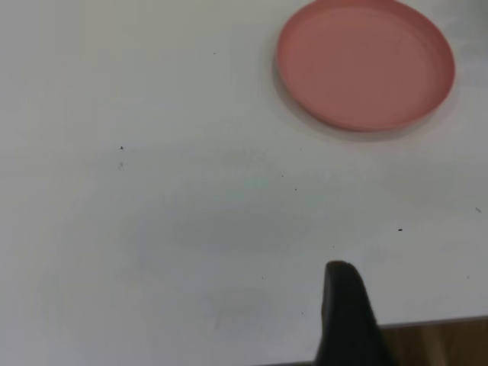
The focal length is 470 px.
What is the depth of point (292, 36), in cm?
49.6
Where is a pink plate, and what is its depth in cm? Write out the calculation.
Position in the image: (367, 65)
Opposite edges: (278, 65), (454, 65)
Apparent size = 454 − 278 = 176 px
Actual size ≈ 18.0 cm
Distance from the camera = focal length × actual size ÷ apparent size = 470 × 18.0 ÷ 176 = 48.1 cm
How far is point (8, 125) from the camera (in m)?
0.445
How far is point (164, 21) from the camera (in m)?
0.513
